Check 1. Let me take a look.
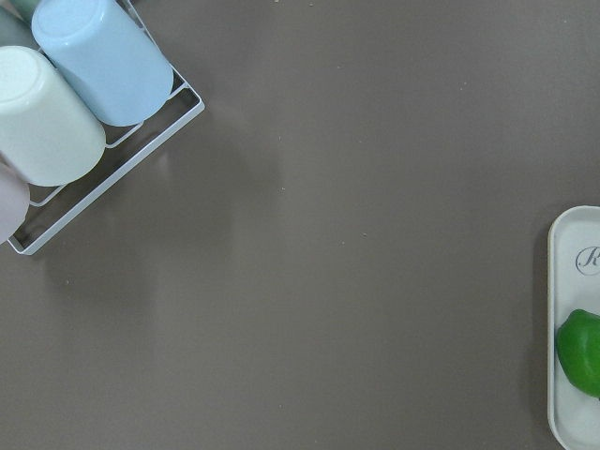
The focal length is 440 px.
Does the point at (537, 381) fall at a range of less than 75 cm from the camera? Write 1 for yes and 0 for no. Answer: 1
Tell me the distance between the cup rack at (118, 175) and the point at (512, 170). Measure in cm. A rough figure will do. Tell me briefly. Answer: 38 cm or so.
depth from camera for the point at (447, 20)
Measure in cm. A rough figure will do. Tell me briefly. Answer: Estimated at 45 cm.
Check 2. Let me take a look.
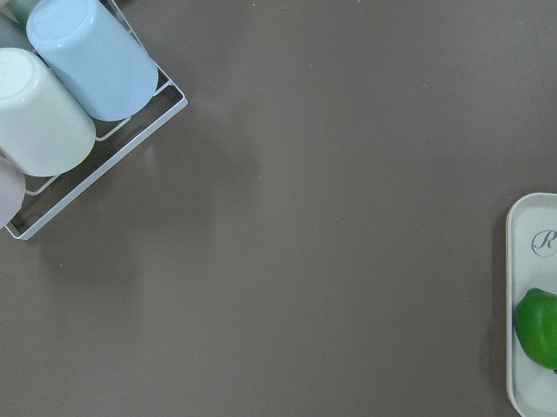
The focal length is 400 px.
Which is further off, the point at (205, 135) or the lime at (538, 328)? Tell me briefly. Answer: The point at (205, 135) lies farther out.
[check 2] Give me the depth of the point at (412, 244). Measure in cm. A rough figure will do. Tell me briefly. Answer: The camera is 41 cm from the point at (412, 244).
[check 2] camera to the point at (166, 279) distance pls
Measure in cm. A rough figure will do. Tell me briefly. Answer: Its depth is about 41 cm.
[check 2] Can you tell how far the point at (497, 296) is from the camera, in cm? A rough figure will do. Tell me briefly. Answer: Roughly 40 cm.
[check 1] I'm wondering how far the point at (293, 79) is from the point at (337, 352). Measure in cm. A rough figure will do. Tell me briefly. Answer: Around 27 cm, point to point.
